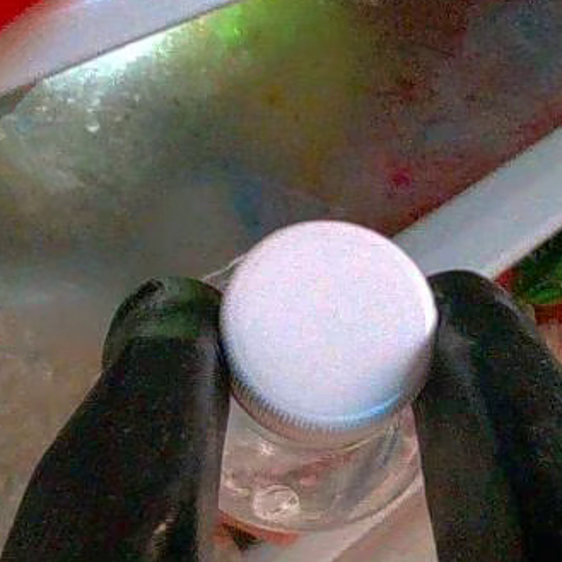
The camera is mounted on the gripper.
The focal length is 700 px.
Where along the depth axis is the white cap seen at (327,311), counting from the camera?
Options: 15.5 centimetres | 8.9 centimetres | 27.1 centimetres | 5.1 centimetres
8.9 centimetres
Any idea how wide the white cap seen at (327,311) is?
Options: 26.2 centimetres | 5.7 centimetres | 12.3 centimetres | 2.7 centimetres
2.7 centimetres
